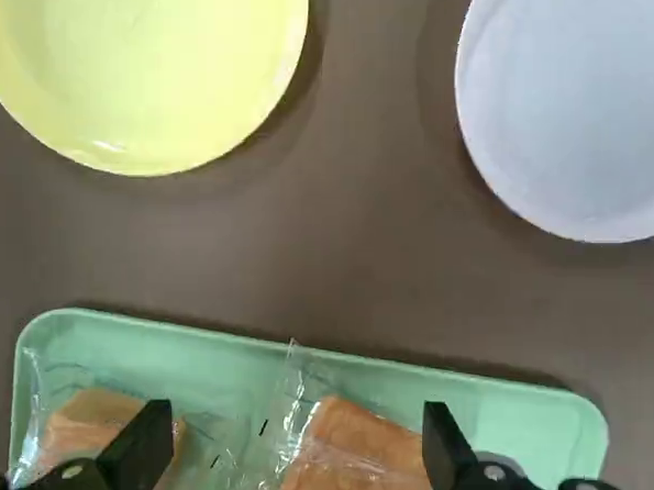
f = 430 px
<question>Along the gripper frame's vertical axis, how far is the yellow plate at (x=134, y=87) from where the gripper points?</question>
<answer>up by 14.3 cm</answer>
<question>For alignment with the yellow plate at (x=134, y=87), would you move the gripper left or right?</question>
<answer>left</answer>
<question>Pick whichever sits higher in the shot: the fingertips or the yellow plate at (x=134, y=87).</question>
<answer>the yellow plate at (x=134, y=87)</answer>
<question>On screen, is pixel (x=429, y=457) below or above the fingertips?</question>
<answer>below</answer>
